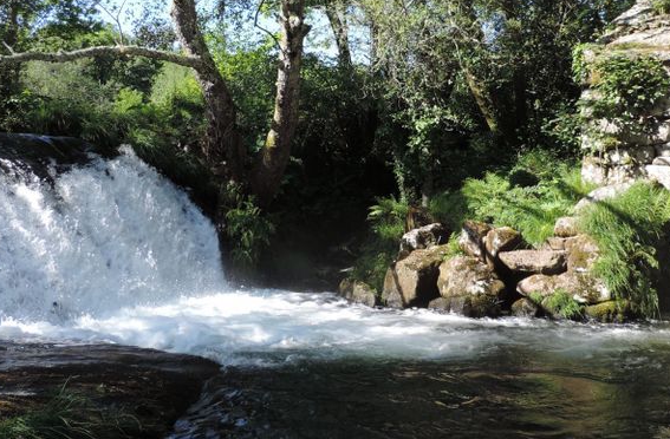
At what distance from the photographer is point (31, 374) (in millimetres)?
4906

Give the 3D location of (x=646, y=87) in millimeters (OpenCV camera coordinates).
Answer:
(4589, -1938, 8091)

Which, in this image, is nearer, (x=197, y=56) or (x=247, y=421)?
(x=247, y=421)

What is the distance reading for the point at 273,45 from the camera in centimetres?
1257

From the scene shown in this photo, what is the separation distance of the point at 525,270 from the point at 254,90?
22.9ft

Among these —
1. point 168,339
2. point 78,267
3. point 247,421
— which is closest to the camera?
point 247,421

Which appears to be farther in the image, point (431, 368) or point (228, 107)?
point (228, 107)

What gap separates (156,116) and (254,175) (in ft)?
8.50

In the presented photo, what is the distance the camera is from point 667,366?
5.32 metres

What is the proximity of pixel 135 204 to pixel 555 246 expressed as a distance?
21.8 feet

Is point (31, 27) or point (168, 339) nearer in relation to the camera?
point (168, 339)

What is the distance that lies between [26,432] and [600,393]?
4.04m

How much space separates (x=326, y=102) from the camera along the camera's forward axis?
39.4ft

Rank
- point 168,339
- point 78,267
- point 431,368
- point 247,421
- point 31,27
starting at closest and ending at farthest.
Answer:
point 247,421, point 431,368, point 168,339, point 78,267, point 31,27

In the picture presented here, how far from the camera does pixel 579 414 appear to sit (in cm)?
428

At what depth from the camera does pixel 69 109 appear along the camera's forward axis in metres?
10.4

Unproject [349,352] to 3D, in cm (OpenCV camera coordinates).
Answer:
(17, 141, 637)

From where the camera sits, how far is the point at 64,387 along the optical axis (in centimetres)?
414

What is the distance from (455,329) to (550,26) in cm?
664

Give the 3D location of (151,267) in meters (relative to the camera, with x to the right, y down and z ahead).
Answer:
(-2.88, 0.73, 9.52)

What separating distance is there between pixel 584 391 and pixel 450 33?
24.0 ft

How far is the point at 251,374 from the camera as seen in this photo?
5640 millimetres

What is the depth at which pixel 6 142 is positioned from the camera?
8855 mm
